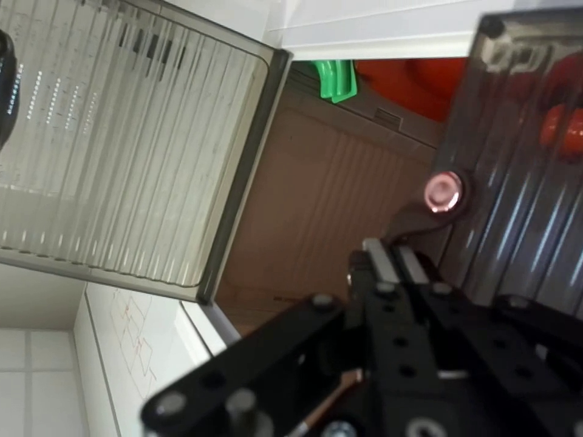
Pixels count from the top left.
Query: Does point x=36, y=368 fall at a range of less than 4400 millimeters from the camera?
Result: Yes.
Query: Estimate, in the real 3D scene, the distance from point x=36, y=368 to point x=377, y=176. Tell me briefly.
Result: Just about 2124 millimeters.
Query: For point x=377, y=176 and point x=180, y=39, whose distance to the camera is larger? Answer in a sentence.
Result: I think point x=377, y=176.
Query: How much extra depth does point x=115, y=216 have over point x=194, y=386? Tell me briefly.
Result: Just about 236 millimeters.
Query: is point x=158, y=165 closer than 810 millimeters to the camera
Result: Yes.
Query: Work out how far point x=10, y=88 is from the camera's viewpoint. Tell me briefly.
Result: Around 290 millimeters.
